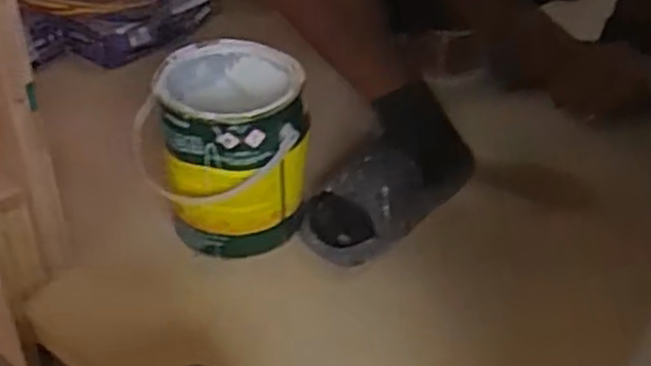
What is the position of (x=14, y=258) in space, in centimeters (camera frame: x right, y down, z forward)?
(-31.5, 7.6, 77.3)

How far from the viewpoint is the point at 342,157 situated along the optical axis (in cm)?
100.3

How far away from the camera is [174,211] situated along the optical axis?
865 mm

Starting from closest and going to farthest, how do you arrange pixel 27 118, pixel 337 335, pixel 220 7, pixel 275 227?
pixel 27 118 < pixel 337 335 < pixel 275 227 < pixel 220 7

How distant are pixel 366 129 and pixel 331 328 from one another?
0.270 meters

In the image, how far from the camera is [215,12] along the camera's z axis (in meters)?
1.263

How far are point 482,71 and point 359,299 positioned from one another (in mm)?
480

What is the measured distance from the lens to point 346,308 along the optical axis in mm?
831

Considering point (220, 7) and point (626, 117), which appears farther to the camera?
point (220, 7)

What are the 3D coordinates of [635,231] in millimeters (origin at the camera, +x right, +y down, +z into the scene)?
(378, 59, 931)

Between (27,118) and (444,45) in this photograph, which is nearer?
(27,118)

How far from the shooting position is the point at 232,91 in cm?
91.1

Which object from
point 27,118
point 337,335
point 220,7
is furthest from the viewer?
point 220,7

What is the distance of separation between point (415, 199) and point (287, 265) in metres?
0.195

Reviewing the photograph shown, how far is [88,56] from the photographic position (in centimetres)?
117.2

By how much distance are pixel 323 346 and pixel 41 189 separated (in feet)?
1.099

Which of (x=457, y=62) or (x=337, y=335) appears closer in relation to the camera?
(x=337, y=335)

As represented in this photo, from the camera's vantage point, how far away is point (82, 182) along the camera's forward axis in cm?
94.8

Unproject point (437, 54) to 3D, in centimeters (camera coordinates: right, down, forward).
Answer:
(17.1, -19.6, 115.9)

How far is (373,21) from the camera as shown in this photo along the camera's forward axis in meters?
1.255

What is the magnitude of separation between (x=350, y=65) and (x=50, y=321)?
2.171 feet

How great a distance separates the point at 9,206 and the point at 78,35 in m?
0.453

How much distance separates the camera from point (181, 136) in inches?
31.36
